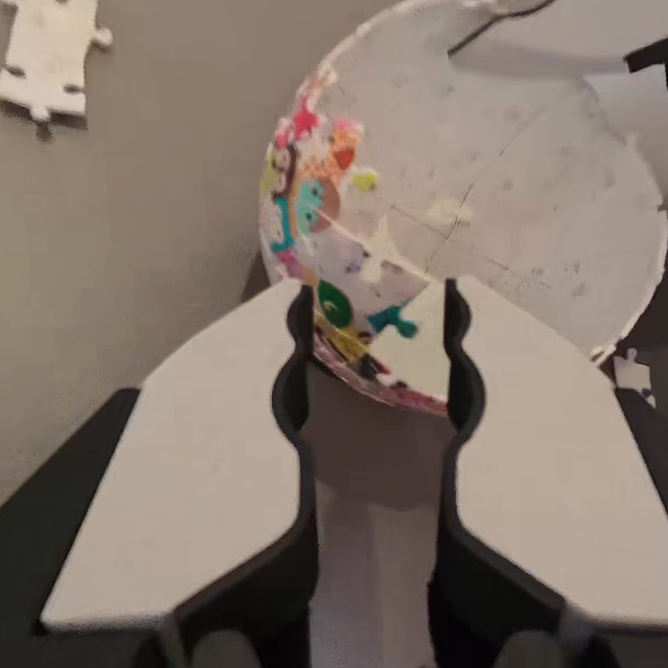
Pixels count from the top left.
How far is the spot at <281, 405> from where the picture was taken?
roughly 3.7 inches

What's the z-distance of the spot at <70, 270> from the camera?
roughly 8.4 inches

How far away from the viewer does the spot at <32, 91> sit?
roughly 8.6 inches

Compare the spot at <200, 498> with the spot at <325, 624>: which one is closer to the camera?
the spot at <200, 498>

